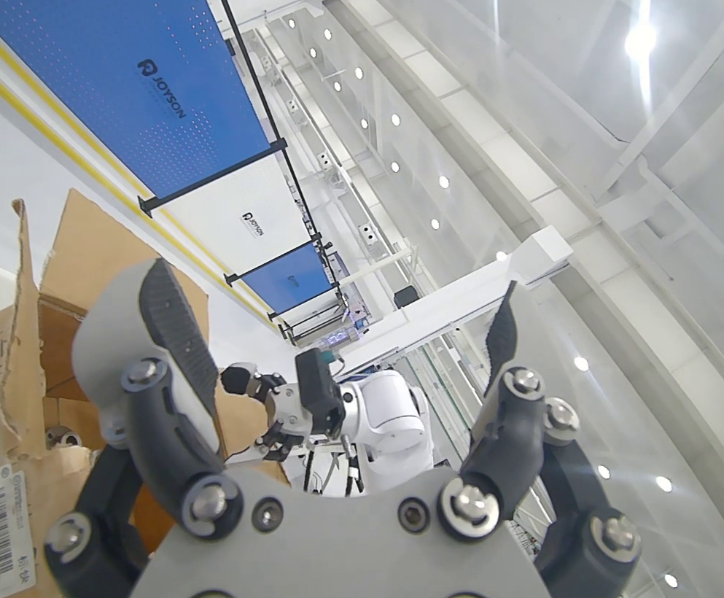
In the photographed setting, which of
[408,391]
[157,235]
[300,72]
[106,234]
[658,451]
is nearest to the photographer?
[106,234]

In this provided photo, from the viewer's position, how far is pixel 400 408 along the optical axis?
1.626 ft

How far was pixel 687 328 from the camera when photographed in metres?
4.50

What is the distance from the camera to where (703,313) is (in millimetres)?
4314

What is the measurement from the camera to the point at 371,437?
483 mm

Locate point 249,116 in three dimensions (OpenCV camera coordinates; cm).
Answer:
(-74.9, -122.4, 219.0)

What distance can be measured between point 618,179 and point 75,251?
550.9 cm

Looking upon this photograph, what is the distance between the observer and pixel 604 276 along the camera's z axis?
473.1cm

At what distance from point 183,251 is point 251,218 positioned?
0.66m

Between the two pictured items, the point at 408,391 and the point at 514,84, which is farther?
the point at 514,84

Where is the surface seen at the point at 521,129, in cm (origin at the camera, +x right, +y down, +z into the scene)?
(238.8, -252.8, 510.6)

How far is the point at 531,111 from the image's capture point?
4.83m

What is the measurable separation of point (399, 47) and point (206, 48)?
5.32 meters

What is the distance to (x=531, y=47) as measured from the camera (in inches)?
169.70

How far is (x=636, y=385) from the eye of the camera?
5.37 m

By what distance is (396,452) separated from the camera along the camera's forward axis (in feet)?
1.69

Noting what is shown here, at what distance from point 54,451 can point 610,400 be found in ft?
21.62

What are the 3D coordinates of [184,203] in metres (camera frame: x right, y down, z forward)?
(-1.380, -0.736, 2.561)

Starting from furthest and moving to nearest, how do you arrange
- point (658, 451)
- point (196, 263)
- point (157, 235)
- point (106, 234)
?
1. point (658, 451)
2. point (196, 263)
3. point (157, 235)
4. point (106, 234)

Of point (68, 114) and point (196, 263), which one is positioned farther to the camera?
point (196, 263)

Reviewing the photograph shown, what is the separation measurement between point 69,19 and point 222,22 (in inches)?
31.98

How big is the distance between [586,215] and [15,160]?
5.93m

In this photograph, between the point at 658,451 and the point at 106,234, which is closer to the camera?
the point at 106,234
